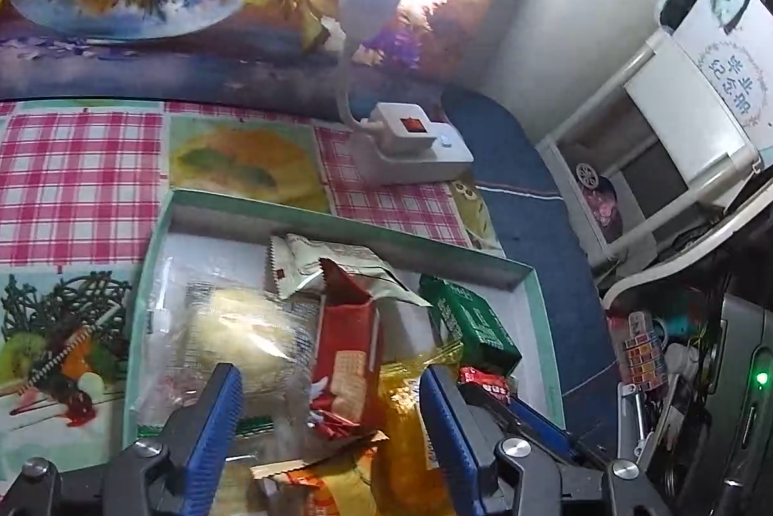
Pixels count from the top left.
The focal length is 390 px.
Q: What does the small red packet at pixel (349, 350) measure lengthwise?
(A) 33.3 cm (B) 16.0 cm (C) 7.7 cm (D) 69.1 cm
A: (C) 7.7 cm
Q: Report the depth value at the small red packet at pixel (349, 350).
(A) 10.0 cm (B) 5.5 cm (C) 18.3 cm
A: (C) 18.3 cm
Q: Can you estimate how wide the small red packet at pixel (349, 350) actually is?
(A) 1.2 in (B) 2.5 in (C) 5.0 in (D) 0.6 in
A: (A) 1.2 in
